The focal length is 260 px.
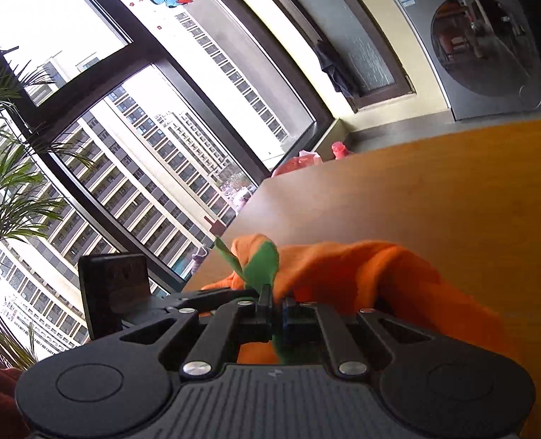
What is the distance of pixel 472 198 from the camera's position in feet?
0.68

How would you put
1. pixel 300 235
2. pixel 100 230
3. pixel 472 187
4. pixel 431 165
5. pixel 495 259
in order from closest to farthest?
pixel 495 259 → pixel 472 187 → pixel 431 165 → pixel 300 235 → pixel 100 230

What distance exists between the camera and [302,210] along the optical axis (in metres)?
0.40

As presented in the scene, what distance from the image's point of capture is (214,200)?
4.238ft

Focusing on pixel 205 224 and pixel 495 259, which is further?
pixel 205 224

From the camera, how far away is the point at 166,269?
1.04 meters

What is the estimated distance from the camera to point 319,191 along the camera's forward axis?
1.343 ft

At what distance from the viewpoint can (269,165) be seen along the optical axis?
1.44 m

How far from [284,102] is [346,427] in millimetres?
1917

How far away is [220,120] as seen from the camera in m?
1.18

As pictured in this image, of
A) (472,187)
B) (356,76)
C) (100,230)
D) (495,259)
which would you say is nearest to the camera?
(495,259)

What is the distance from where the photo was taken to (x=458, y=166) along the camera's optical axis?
246 millimetres

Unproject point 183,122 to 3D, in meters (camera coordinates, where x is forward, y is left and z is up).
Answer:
(1.177, 0.422, 0.474)

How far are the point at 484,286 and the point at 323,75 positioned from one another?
5.619ft

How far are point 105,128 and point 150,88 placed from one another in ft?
0.97

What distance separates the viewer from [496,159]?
20.9 cm

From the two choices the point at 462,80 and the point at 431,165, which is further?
the point at 462,80

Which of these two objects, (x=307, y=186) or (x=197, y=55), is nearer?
(x=307, y=186)

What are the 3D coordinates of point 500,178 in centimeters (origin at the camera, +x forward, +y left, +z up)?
(19.2, -23.2, 4.5)

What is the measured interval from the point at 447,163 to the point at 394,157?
93 millimetres

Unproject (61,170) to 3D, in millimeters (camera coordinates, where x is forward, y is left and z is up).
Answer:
(783, 811, 198)

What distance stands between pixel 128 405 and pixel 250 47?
1.85m

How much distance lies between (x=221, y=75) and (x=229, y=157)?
546 mm
